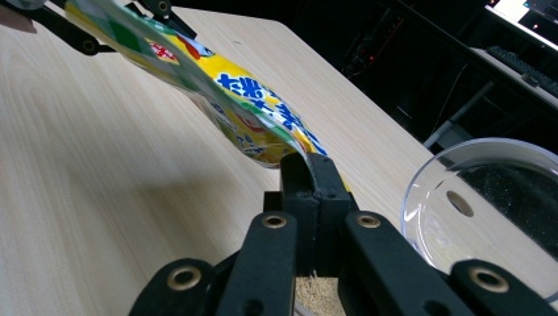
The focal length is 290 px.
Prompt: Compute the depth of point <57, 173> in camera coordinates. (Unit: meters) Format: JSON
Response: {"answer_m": 0.215}

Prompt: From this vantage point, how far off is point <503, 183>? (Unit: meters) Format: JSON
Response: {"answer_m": 0.144}

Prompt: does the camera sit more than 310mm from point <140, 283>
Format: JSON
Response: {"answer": false}

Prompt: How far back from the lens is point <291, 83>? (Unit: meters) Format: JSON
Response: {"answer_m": 0.483}

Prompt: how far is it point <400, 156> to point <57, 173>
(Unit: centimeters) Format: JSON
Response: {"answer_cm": 45.3}

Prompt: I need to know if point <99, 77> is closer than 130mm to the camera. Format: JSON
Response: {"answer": false}

